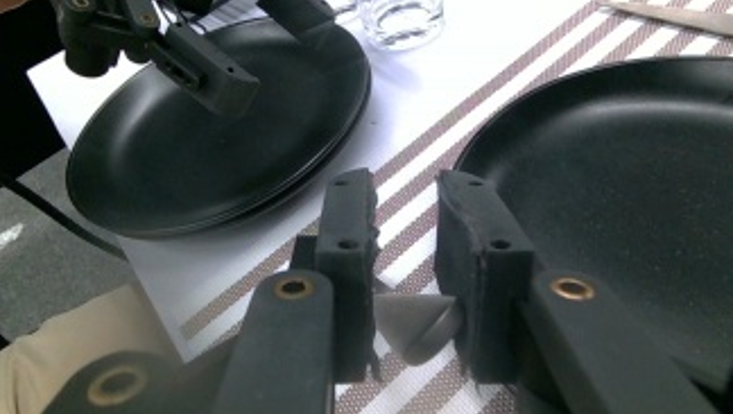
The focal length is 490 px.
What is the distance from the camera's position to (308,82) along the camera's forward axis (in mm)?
340

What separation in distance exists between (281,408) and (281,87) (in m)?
0.320

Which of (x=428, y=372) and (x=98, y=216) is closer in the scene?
(x=428, y=372)

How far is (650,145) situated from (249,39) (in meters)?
0.293

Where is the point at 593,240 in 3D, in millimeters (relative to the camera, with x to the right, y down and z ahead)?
(103, 15, 224)

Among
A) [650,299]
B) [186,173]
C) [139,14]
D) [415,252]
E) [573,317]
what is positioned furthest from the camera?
[186,173]

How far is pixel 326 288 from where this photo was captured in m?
0.071

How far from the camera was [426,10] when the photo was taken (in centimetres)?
35.3

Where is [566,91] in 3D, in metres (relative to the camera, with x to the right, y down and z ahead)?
(0.110, -0.063, 0.266)

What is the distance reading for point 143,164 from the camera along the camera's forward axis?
0.334m

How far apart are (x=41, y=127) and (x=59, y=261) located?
15.04 inches

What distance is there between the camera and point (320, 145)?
0.916ft

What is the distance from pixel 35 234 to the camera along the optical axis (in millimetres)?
1419

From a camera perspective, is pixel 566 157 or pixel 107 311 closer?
pixel 566 157

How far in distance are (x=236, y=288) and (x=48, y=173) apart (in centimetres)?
159.4

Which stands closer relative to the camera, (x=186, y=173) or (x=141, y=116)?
(x=186, y=173)

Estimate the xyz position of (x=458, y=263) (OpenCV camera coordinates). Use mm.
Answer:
(16, 10, 87)

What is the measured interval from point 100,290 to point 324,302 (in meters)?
1.340

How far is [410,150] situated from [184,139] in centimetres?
16.0

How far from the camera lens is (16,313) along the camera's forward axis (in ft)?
4.092

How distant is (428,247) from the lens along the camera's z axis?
0.255 m

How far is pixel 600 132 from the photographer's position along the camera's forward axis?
260 millimetres

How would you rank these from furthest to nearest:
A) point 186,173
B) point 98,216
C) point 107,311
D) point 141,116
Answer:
point 107,311, point 141,116, point 186,173, point 98,216
